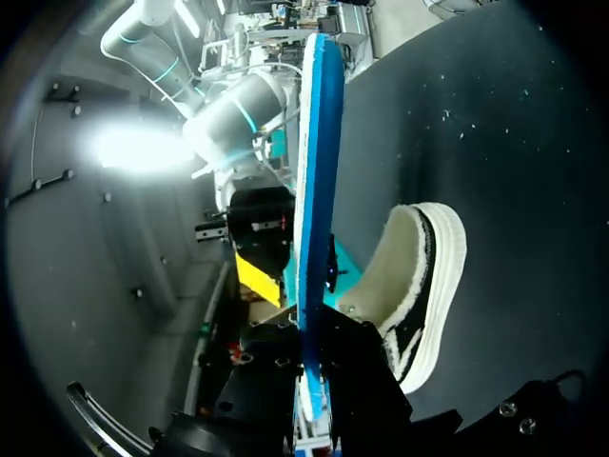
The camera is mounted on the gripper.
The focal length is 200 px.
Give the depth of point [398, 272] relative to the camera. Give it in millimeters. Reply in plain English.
That's 161 mm.

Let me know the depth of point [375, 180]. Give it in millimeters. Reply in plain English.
Maybe 298 mm.

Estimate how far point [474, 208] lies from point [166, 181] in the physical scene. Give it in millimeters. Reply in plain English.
Straight line: 4157 mm.

